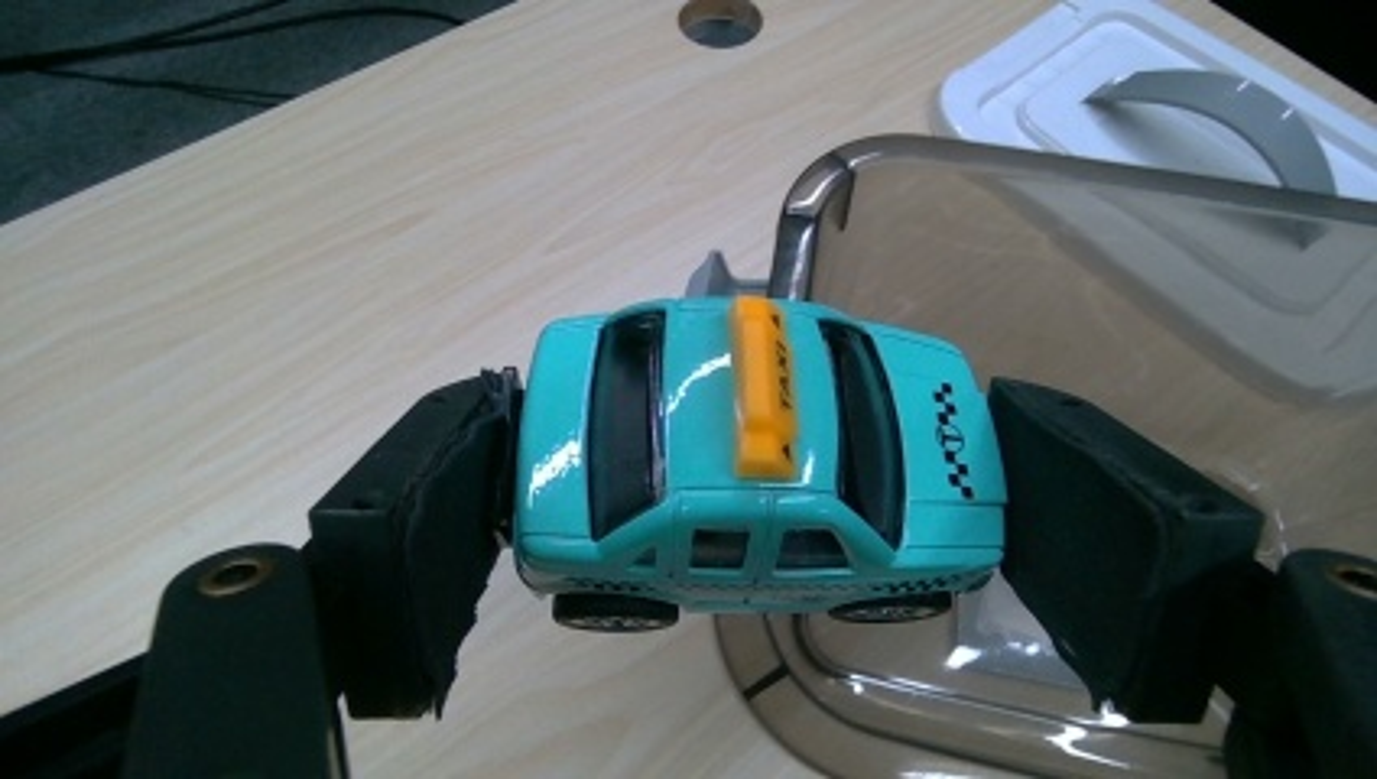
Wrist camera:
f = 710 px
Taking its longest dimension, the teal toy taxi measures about 0.059 meters.
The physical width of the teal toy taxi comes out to 0.038 meters.
